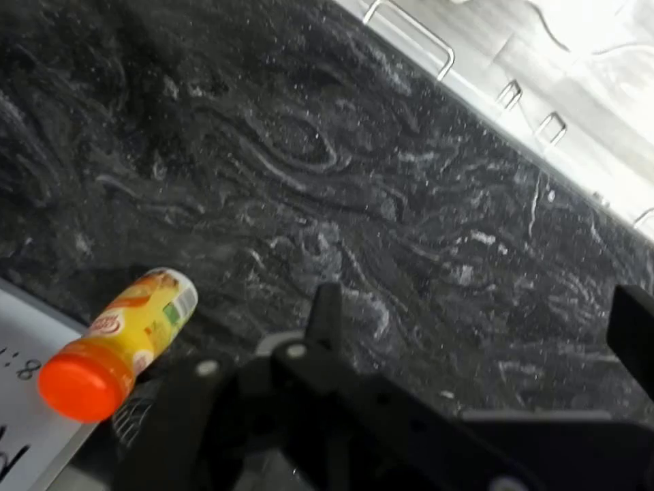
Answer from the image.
How wide does the hand have to open to take the orange-capped jar located at (123, 341)?

6.4 centimetres

Camera distance of the orange-capped jar located at (123, 341)?

44.4 centimetres

Give the 3D distance separating the orange-capped jar located at (123, 341) and the dark stone counter located at (279, 170).

20.6 centimetres

